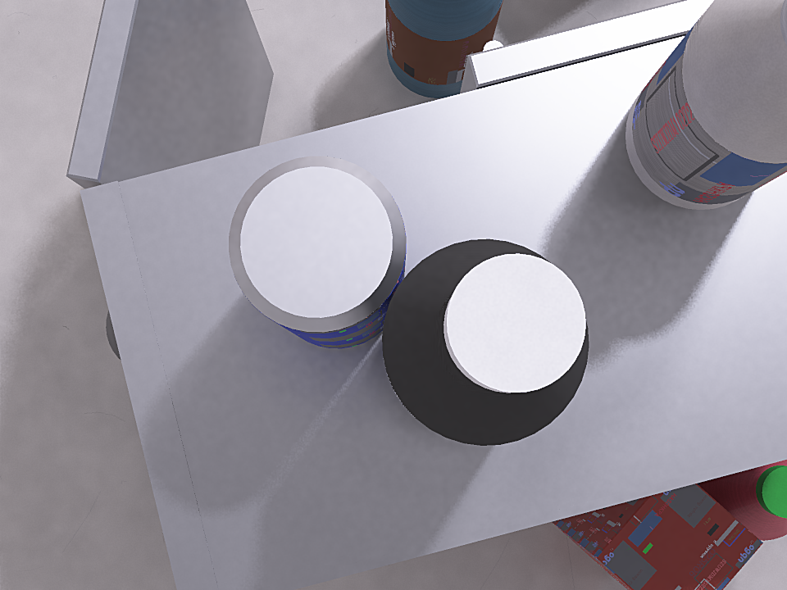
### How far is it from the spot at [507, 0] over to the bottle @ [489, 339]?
roughly 708 mm

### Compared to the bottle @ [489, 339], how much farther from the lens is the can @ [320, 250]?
By about 99 mm.

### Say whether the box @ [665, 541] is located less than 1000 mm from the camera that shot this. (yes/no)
yes

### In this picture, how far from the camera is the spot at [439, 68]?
Approximately 844 mm.

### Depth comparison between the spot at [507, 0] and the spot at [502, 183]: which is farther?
Probably the spot at [507, 0].

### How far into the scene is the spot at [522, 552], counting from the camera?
Depth: 902 mm.

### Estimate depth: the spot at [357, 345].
The camera is 500 mm from the spot at [357, 345].

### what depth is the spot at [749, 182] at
Estimated at 439 mm.

